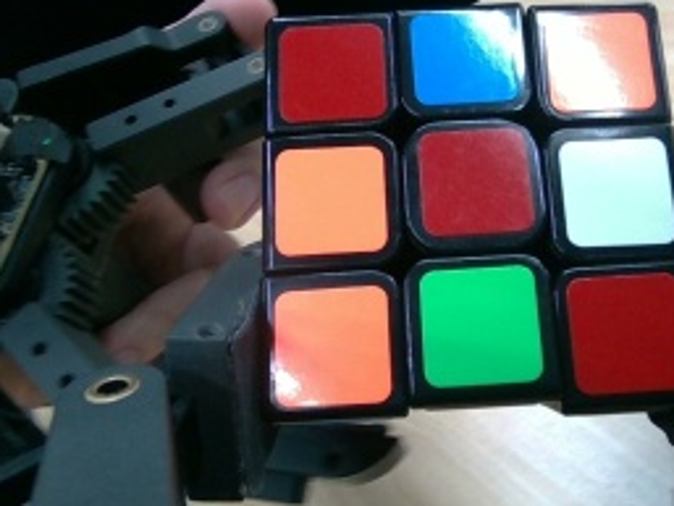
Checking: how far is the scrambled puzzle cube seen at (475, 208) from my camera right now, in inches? About 3.1 inches from the camera.
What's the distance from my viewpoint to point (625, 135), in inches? Approximately 3.1 inches.
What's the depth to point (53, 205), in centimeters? Its depth is about 13.7 centimeters.
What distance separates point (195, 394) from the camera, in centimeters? 7.1 centimeters, roughly.
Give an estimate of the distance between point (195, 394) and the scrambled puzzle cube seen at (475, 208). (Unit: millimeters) That's roughly 44 millimeters.
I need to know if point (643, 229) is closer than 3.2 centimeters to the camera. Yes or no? no
